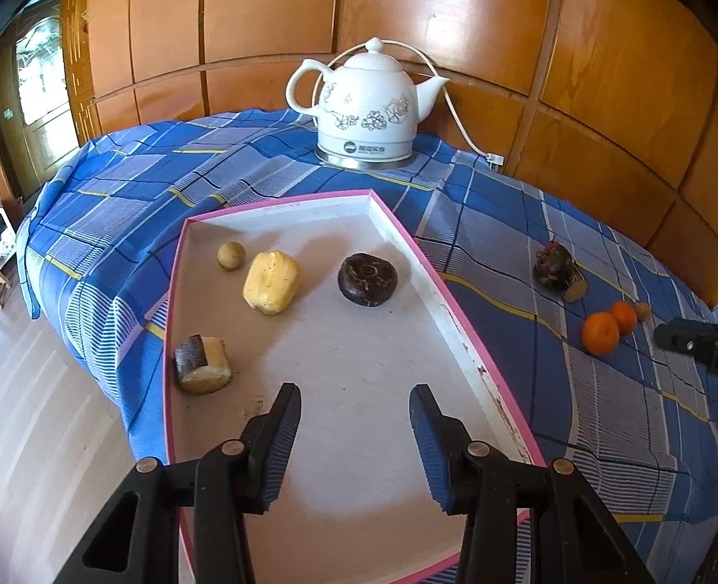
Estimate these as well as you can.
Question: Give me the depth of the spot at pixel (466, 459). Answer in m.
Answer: around 0.069 m

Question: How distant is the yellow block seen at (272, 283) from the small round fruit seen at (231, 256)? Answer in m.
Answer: around 0.057 m

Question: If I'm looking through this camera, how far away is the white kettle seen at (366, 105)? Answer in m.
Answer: around 0.333 m

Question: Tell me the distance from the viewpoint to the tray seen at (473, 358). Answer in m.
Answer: around 0.177 m

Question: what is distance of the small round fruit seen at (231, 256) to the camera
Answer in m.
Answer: around 0.226 m

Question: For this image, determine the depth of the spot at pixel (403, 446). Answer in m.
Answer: around 0.153 m

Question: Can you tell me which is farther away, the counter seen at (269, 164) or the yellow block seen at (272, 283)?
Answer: the counter

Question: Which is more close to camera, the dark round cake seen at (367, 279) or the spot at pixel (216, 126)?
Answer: the dark round cake seen at (367, 279)

